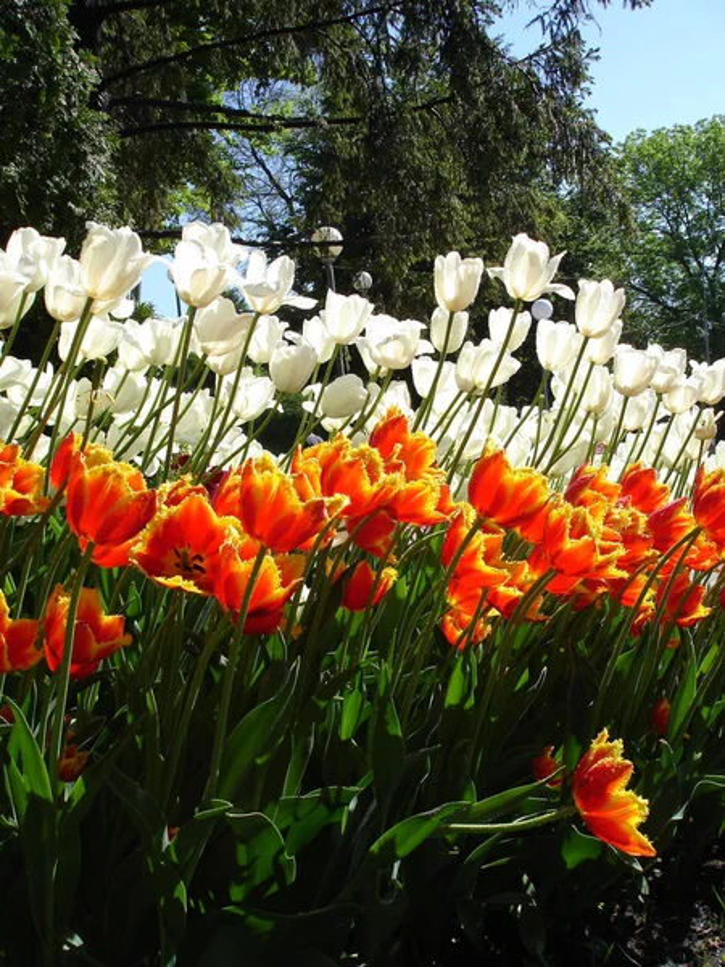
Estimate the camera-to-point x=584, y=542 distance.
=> 1130 millimeters
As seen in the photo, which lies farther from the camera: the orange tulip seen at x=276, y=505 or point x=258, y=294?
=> Point x=258, y=294
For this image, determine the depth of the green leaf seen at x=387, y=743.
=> 1124 millimeters
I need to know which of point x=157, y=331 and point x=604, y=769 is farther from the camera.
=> Point x=157, y=331
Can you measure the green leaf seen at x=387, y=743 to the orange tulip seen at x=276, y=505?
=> 218 millimeters
